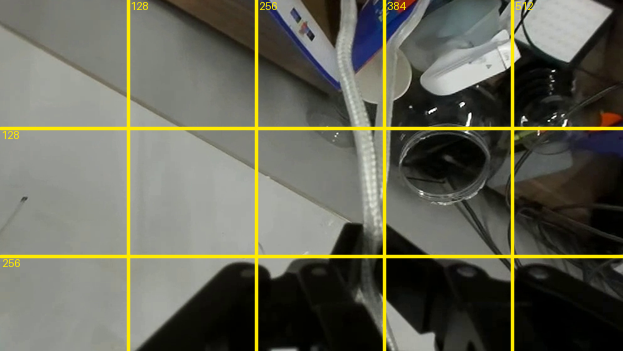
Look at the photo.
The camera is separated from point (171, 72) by 0.660 metres.
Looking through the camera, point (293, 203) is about 0.609 metres away.
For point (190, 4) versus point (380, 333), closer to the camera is point (380, 333).
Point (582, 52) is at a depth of 0.686 metres.
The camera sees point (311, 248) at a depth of 0.571 metres.
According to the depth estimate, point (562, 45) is 0.682 metres from the camera.
